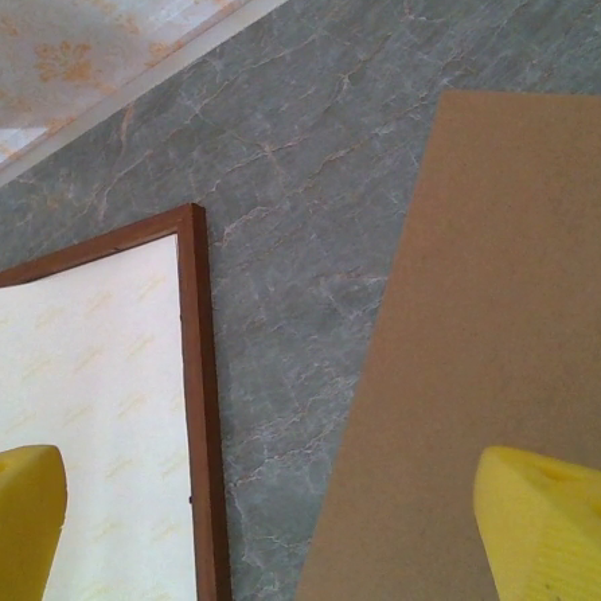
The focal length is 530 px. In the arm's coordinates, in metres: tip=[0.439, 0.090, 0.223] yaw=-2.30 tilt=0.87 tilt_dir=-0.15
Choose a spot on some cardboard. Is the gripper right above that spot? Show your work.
Cardboard: pixel (534, 331)
Going straight down, the gripper lands at: (494, 426)
Error right in the picture ≈ 0.023 m
Error up in the picture ≈ 0.045 m
Picture right, in the arm's axes = (cos(yaw), sin(yaw)) = (cos(-2.30), sin(-2.30)) = (-0.666, -0.746)
Picture up, in the arm's axes = (-sin(yaw), cos(yaw)) = (0.746, -0.666)
Move = error right × picture right + error up × picture up = 0.023 × (-0.666, -0.746) + 0.045 × (0.746, -0.666) = (0.018, -0.047) m
Goal = tip + move = (0.439, 0.090) + (0.018, -0.047) = (0.457, 0.043) m
Distance to move = √(0.018² + (-0.047)²) = 0.050 m
Lined up (within 0.02 m)? 0.050 ≥ 0.02, so no
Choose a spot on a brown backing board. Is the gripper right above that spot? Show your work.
Brown backing board: pixel (184, 221)
Going straight down, the gripper lands at: (494, 426)
Error right in the picture ≈ -0.191 m
Error up in the picture ≈ 0.139 m
Picture right, in the arm's axes = (cos(yaw), sin(yaw)) = (cos(-2.30), sin(-2.30)) = (-0.666, -0.746)
Picture up, in the arm's axes = (-sin(yaw), cos(yaw)) = (0.746, -0.666)
Move = error right × picture right + error up × picture up = -0.191 × (-0.666, -0.746) + 0.139 × (0.746, -0.666) = (0.231, 0.050) m
Goal = tip + move = (0.439, 0.090) + (0.231, 0.050) = (0.670, 0.140) m
Distance to move = √(0.231² + 0.050²) = 0.236 m
Lined up (within 0.02 m)? 0.236 ≥ 0.02, so no
